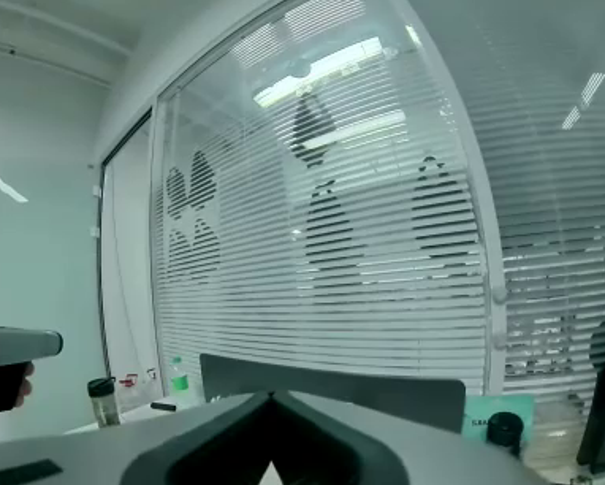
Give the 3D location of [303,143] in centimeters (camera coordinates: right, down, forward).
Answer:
(0.6, -30.4, 71.7)

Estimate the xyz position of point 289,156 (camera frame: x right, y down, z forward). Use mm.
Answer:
(-39, -272, 738)

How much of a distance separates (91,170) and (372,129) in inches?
82.48

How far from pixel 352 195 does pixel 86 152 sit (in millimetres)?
2326

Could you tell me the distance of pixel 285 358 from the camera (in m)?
0.65

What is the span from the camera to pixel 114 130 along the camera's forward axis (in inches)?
56.58

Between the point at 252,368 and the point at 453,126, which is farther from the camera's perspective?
the point at 252,368

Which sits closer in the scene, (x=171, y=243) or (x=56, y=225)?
(x=171, y=243)

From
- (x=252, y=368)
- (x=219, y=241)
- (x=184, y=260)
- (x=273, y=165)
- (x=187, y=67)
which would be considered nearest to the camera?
(x=252, y=368)

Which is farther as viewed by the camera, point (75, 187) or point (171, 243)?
point (75, 187)

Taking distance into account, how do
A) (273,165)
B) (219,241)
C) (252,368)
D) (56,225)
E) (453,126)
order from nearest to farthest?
(453,126), (252,368), (273,165), (219,241), (56,225)

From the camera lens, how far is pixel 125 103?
141.1 centimetres

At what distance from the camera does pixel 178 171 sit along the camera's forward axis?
3.339 feet

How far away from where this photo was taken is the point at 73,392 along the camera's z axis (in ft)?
3.47

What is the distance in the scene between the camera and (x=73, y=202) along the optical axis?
135.8cm

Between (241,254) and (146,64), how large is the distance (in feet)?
5.66

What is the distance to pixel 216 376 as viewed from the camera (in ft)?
2.25

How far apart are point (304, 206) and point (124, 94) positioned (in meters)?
1.93

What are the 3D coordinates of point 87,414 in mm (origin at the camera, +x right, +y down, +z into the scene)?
(-1582, 1245, 1079)

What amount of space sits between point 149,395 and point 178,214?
161.7cm

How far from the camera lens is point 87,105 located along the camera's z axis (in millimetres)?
1613

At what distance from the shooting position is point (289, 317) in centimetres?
66.6

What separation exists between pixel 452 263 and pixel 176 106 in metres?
1.37
